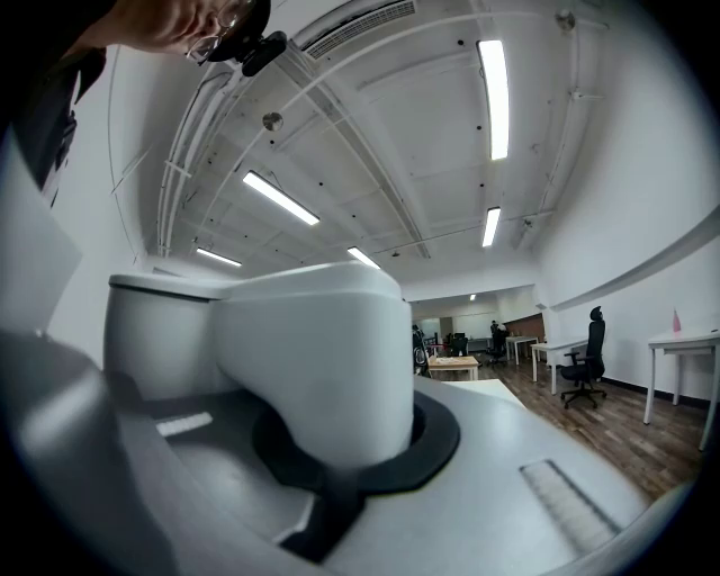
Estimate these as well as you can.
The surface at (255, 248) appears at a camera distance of 4.7 m.
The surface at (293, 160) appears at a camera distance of 2.1 m.
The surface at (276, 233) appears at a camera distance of 4.0 m.
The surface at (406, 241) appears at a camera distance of 4.2 m.
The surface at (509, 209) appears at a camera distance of 2.5 m.
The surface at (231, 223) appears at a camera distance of 3.5 m.
